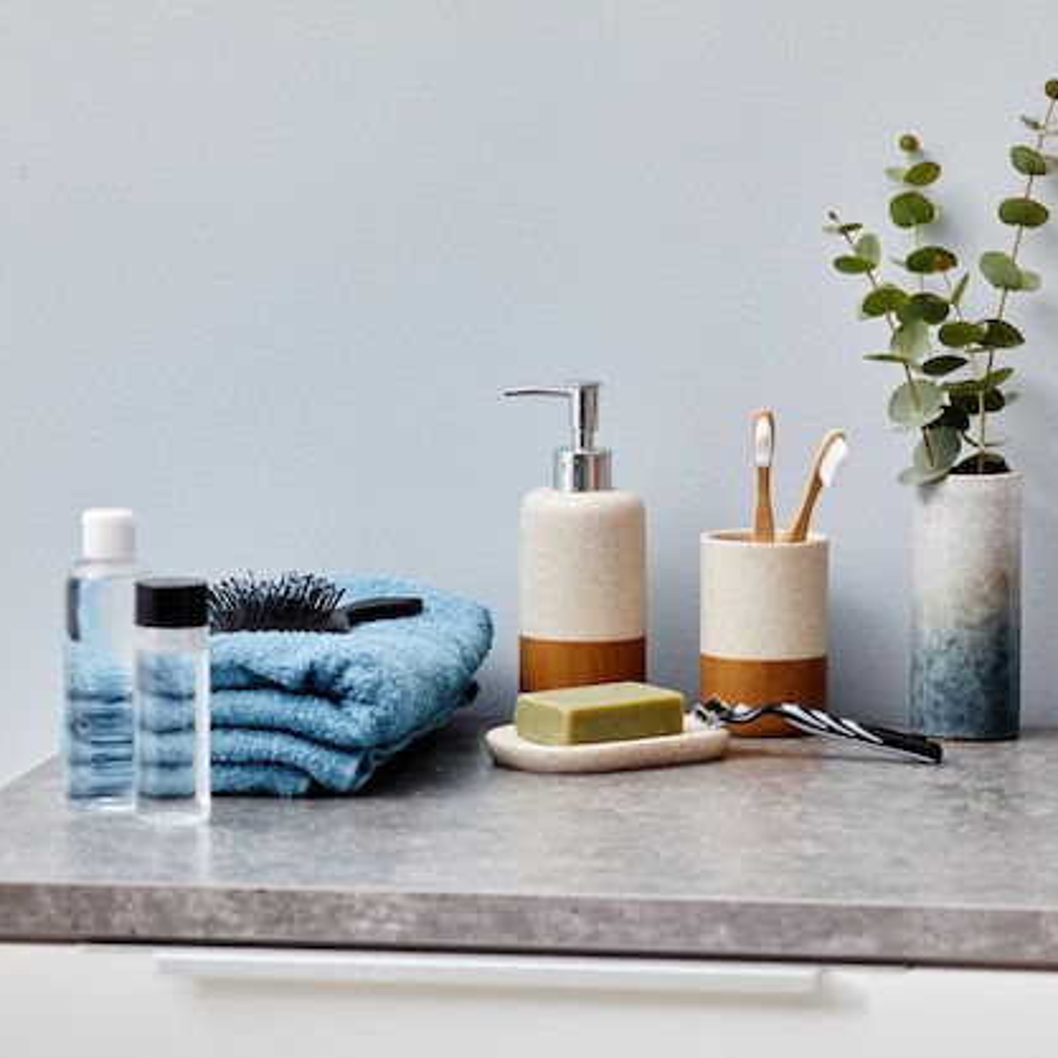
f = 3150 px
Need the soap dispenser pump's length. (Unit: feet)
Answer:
around 0.6 feet
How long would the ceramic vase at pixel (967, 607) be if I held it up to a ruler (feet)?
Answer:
around 0.5 feet
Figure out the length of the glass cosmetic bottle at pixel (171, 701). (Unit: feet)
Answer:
around 0.4 feet
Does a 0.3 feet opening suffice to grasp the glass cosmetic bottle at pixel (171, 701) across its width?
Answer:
yes
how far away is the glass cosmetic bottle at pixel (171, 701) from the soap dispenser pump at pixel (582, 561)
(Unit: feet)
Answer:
around 1.0 feet
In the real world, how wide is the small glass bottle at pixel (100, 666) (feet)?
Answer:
around 0.1 feet
